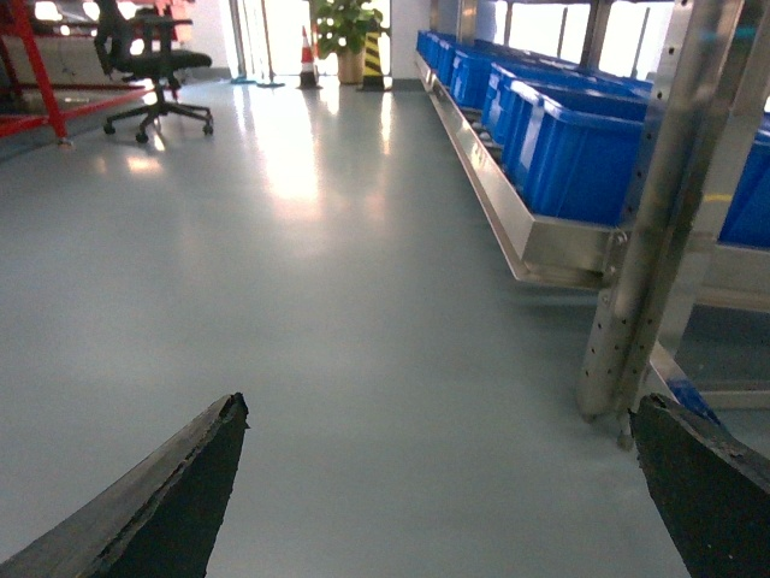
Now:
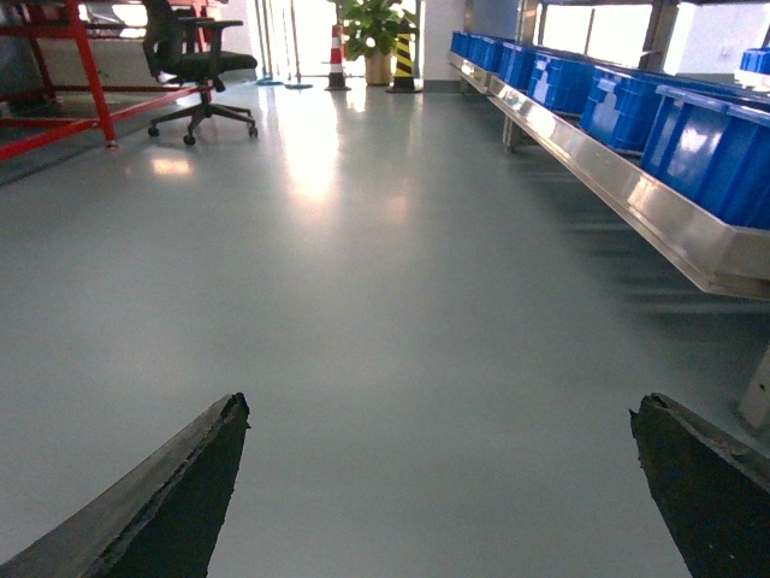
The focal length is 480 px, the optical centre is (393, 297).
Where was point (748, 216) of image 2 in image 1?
[558, 206]
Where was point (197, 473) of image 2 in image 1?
on the gripper
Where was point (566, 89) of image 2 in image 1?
[473, 86]
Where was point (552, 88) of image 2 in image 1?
[463, 85]
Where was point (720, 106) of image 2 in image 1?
[537, 100]
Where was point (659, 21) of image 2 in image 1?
[596, 20]
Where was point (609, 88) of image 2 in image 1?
[494, 84]
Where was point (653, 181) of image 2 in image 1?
[500, 173]
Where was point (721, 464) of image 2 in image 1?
on the gripper
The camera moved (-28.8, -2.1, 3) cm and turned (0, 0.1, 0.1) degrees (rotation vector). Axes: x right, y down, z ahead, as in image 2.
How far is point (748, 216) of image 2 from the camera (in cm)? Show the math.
In image 1: (558, 206)
Lens distortion: small
With the camera's turn undone = (558, 206) rotated by (0, -0.1, -0.1) degrees = (557, 206)
Shift in x = 557 - 748 = -191 px
Pixels from centre = 557 - 393 = 164 px
Depth = (focal length · move right - pixels from centre · move ahead) / shift = (480 · (-28.8) - 164 · 3) / (-191) = (-13824 - 492) / (-191) = -14316 / (-191) = 75.0 cm
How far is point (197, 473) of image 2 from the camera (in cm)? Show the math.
In image 1: it moves with the camera, so can't triangulate
Estimated depth ≈ 7.9 cm
